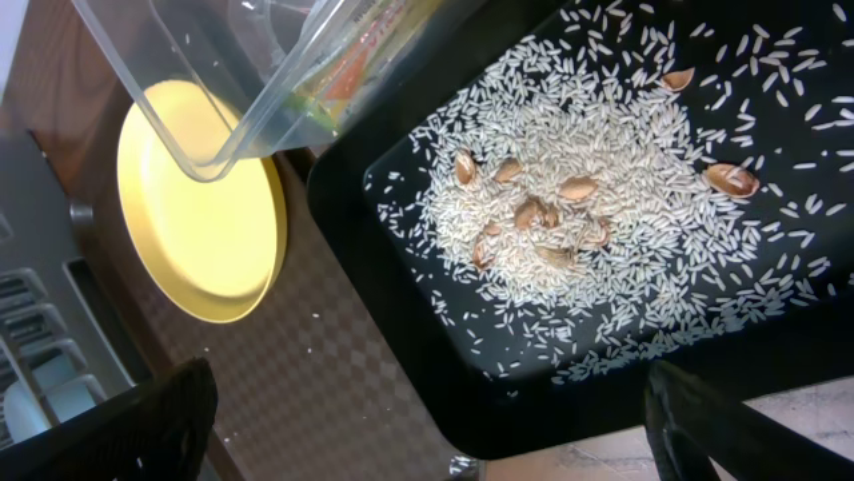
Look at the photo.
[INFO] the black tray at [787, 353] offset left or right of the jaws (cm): right 15
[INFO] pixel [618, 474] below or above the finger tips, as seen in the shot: below
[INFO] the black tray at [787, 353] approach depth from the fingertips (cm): 7
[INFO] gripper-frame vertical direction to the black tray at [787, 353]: down
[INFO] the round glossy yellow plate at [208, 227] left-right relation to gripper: left
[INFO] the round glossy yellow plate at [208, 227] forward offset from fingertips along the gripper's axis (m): 0.25
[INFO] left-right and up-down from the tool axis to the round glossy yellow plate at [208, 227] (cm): left 18 and down 7
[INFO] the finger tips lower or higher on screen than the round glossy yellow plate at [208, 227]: lower
